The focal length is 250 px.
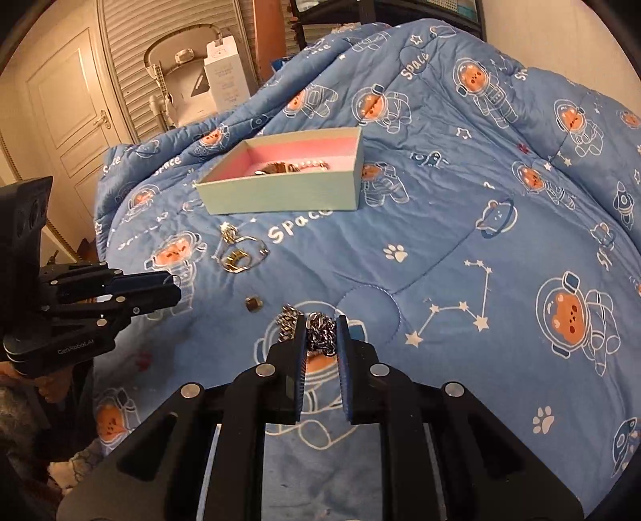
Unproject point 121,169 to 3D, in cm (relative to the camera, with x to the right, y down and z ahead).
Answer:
(-42.6, -19.1, 37.4)

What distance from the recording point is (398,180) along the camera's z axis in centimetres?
28.8

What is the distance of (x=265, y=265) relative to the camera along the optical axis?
0.224m

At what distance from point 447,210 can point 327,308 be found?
167 mm

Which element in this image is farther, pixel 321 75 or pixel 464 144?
pixel 321 75

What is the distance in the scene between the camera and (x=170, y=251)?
0.857 ft

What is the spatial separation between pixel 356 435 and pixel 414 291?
0.116 metres

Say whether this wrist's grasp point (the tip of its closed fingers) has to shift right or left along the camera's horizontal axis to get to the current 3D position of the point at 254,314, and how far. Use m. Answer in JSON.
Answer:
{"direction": "left", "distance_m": 0.053}

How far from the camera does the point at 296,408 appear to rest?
0.067 metres

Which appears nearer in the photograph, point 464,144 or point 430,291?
point 430,291

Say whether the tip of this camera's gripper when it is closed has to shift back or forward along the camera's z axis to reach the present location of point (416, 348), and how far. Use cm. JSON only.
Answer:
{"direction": "forward", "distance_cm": 2.2}

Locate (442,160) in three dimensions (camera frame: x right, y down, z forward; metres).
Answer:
(0.185, -0.148, 0.318)

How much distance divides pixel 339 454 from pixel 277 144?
401 millimetres

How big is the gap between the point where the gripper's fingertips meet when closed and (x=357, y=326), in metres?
0.052

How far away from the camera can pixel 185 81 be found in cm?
101.8

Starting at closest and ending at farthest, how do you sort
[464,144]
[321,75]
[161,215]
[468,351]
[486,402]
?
[486,402] < [468,351] < [464,144] < [161,215] < [321,75]

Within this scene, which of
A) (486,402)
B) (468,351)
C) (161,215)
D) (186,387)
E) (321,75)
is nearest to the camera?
(186,387)

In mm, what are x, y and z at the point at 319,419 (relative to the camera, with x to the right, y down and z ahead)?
(0, 97, 126)

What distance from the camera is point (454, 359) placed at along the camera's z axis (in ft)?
0.449

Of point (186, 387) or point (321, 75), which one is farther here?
point (321, 75)

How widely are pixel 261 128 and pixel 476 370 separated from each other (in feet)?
1.754

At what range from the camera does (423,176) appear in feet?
0.961

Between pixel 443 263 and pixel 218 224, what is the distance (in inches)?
10.01

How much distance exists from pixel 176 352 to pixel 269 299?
3.58 inches

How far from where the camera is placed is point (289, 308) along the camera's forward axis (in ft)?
0.614

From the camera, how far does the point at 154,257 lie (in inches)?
9.99

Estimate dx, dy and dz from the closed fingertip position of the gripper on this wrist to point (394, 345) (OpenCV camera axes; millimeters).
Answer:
(50, 23, 27)
